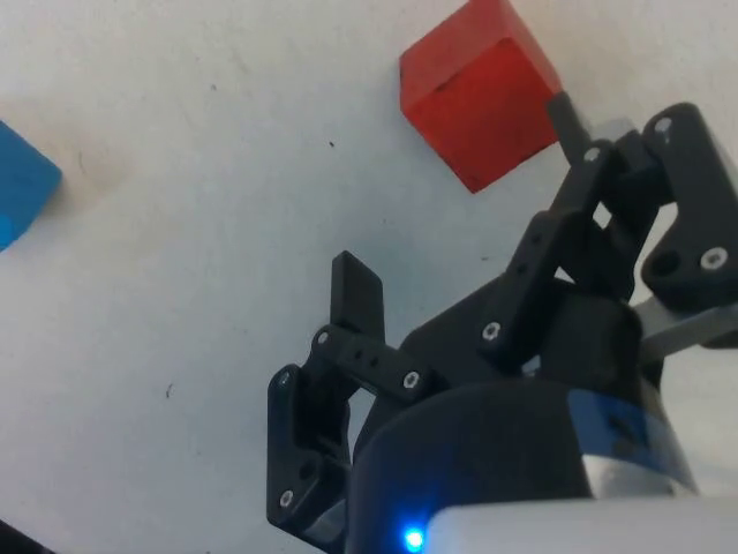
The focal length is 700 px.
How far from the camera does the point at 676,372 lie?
43.6 centimetres

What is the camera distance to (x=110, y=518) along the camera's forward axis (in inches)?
22.30

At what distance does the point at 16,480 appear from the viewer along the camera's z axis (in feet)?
1.745

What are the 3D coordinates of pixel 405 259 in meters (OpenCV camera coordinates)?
(0.018, -0.016, 0.377)

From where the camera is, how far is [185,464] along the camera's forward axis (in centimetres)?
51.3

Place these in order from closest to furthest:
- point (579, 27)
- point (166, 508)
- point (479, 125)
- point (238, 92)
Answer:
point (479, 125)
point (579, 27)
point (238, 92)
point (166, 508)

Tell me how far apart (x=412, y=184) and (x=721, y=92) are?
14.2 cm

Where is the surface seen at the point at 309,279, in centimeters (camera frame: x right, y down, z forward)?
(-3.4, -0.5, 38.9)

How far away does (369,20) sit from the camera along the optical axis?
0.293m

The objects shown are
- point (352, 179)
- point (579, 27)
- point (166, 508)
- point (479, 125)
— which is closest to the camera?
point (479, 125)

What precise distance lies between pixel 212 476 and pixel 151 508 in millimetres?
71

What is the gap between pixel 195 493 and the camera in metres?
0.539

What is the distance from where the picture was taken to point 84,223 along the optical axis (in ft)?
1.203

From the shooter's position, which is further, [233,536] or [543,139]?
[233,536]

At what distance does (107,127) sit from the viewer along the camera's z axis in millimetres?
329

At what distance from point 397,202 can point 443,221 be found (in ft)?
0.086

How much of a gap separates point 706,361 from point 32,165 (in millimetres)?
386

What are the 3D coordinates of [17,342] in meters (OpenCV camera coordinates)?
(-0.214, 0.032, 0.429)

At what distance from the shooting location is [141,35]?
299 millimetres

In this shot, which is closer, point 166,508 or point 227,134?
point 227,134

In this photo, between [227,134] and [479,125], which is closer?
[479,125]

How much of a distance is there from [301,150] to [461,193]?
82 mm

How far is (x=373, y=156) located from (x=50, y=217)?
0.561ft
